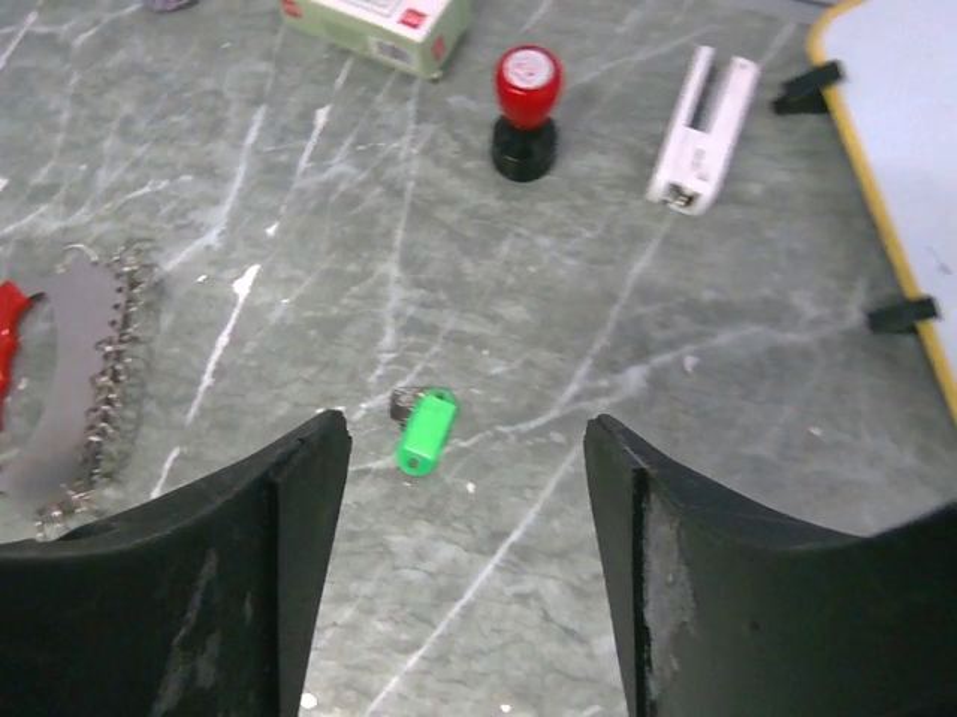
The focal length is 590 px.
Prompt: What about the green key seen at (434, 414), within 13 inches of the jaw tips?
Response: Yes

